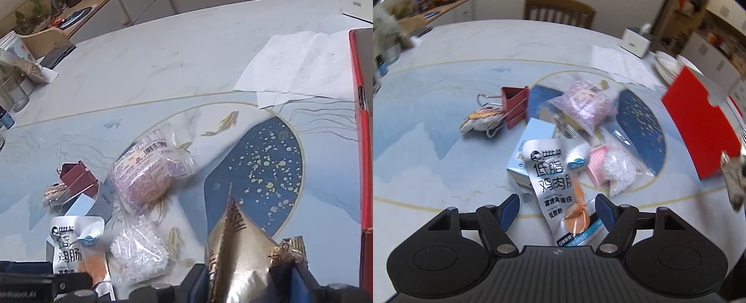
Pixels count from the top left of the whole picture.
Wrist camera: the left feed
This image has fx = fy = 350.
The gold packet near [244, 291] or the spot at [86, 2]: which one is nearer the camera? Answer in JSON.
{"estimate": "gold packet near [244, 291]"}
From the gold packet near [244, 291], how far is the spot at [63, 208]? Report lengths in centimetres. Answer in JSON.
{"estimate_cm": 35.3}
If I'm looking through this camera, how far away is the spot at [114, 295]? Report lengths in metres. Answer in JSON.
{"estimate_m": 0.316}
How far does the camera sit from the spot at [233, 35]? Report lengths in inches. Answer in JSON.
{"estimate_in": 22.7}
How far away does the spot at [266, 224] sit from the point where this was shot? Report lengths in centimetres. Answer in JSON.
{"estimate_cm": 30.6}
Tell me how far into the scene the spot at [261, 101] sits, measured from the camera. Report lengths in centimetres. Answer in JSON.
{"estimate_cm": 42.4}
